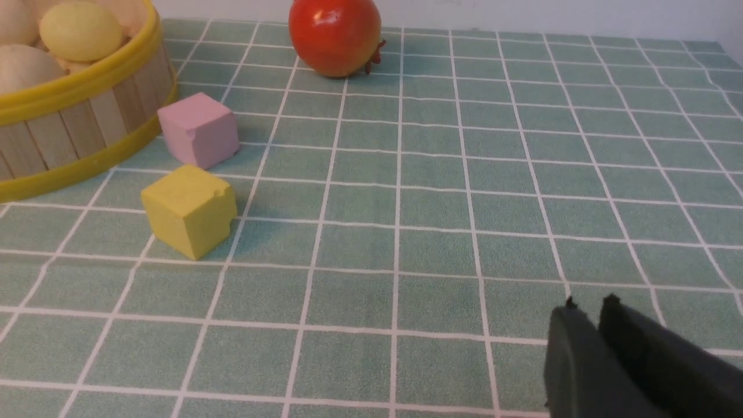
direction to move the pink cube at (197,119) to reach the basket at (78,122), left or right: left
For the basket at (78,122) to end up where the yellow cube at (189,205) is, the camera-frame move is 8.6 centimetres right, 5.3 centimetres down and 4.6 centimetres back.
